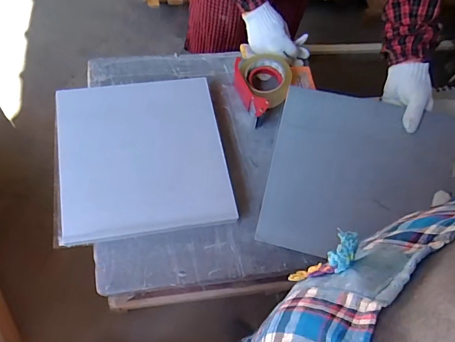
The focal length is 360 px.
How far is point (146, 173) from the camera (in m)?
0.653
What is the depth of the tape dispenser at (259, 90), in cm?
76.3
